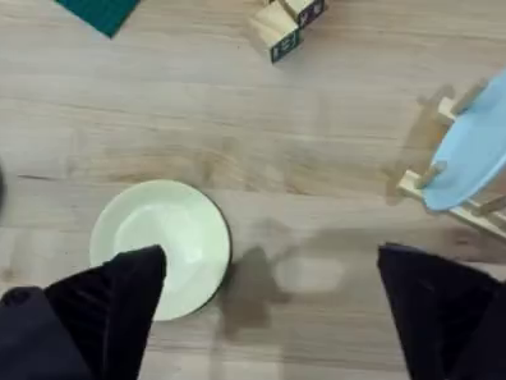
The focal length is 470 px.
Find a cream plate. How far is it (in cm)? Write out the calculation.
Pixel: (159, 213)
Edges: (113, 200), (216, 288)
Size in pixels = √((216 − 113)² + (288 − 200)²) = 135 px
Actual size ≈ 11.5 cm
Depth = focal length × actual size / size in pixels = 470 × 11.5 / 135 = 40.0 cm
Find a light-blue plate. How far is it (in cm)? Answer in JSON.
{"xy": [486, 134], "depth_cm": 31.4}
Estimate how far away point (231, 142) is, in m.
0.397
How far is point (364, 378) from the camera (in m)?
0.370
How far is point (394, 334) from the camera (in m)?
0.373
